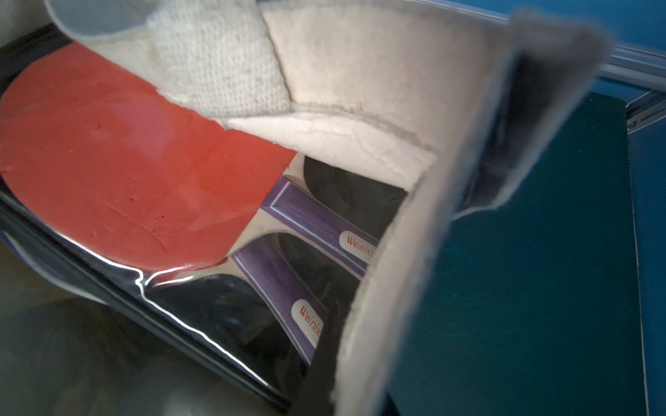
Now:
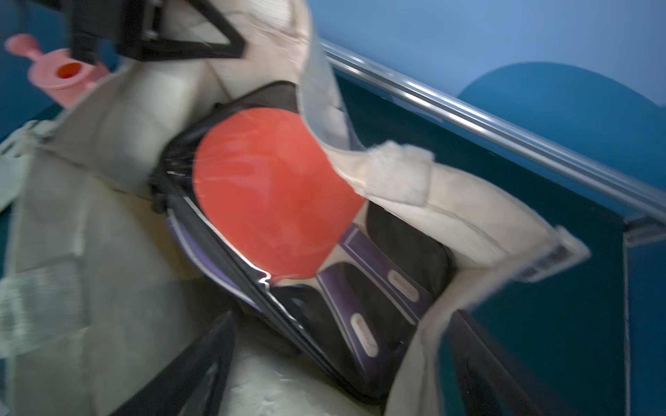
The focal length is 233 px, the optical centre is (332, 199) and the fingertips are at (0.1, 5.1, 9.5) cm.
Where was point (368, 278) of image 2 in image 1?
[314, 248]
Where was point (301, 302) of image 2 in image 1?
[216, 301]
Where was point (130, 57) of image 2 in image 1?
out of view
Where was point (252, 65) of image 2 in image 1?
out of view
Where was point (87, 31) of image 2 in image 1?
out of view
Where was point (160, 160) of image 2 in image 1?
out of view
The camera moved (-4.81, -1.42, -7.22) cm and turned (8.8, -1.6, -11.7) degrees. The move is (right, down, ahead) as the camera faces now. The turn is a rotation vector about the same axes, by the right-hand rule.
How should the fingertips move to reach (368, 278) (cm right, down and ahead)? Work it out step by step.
Match in image 1: (314, 248)
Lens distortion: small
Without the rotation = (314, 248) rotated by (-8.8, 1.6, 11.7) degrees = (306, 282)
Shift in x = 306 - 368 = -62 px
Pixels from centre = 306 - 332 = -26 px
Depth = (focal length * move right - pixels from centre * move ahead) / shift = (233 * (-4.81) - (-26) * (-7.22)) / (-62) = (-1120.73 - 187.72) / (-62) = -1308.45 / (-62) = 21.1 cm
Right of the camera ≈ 3.3 cm
Down from the camera ≈ 6.7 cm
Offset = (right, down, depth) - fingertips = (3.3, 6.7, 21.1) - (0.1, 5.1, 9.5) = (3.2, 1.6, 11.6) cm
Between the fingers? no
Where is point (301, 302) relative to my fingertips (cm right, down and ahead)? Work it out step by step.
Match in image 1: (216, 301)
Lens distortion: small
Without the rotation = (216, 301) rotated by (-8.8, 1.6, 11.7) degrees = (193, 317)
Shift in x = 193 - 301 = -108 px
Pixels from centre = 193 - 332 = -139 px
Depth = (focal length * move right - pixels from centre * move ahead) / shift = (233 * (-4.81) - (-139) * (-7.22)) / (-108) = (-1120.73 - 1003.58) / (-108) = -2124.31 / (-108) = 19.7 cm
Right of the camera ≈ -2.6 cm
Down from the camera ≈ 8.1 cm
Offset = (right, down, depth) - fingertips = (-2.6, 8.1, 19.7) - (0.1, 5.1, 9.5) = (-2.7, 3.0, 10.2) cm
Between the fingers? no
